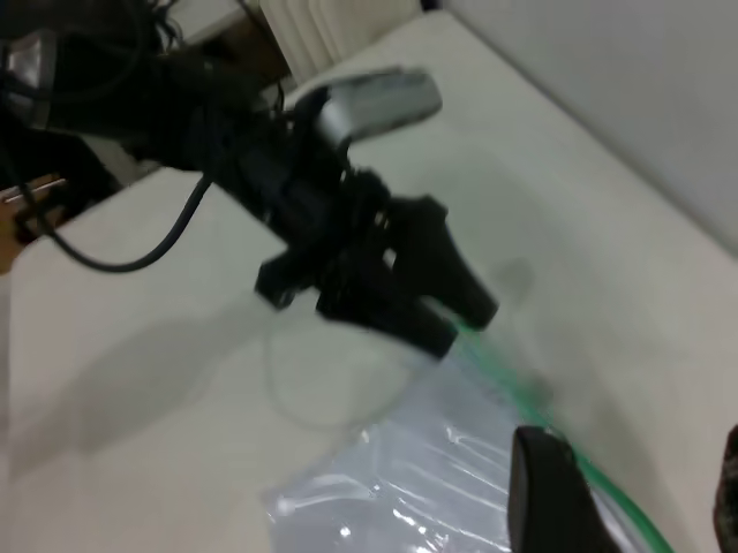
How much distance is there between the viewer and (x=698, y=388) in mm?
451

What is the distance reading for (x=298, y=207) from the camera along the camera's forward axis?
1.216 ft

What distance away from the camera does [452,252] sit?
0.374 m

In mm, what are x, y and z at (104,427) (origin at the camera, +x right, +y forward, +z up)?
(-227, 622, -128)

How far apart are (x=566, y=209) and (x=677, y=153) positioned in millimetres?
93

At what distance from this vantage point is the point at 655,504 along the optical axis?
420 millimetres

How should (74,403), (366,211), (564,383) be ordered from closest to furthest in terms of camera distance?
(366,211) → (564,383) → (74,403)

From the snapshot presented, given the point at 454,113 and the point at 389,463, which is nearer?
the point at 389,463

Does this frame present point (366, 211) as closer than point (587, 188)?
Yes

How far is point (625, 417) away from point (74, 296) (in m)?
0.569

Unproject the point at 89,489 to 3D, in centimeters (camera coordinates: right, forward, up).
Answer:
(-22.6, 58.6, -17.2)

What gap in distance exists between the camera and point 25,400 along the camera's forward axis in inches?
26.93

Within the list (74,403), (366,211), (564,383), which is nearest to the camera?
(366,211)

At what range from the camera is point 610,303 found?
1.680 feet

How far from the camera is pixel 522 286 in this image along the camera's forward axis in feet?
1.806

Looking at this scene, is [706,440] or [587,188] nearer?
[706,440]

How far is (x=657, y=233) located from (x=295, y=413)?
31.0 centimetres

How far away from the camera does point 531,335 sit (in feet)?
1.708

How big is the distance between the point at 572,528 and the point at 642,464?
38.2 cm

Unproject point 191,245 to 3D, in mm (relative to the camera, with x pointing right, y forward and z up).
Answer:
(-178, 733, 38)

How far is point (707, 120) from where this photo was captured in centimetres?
46.9

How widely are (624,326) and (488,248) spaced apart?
0.437ft

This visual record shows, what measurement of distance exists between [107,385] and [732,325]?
1.703ft
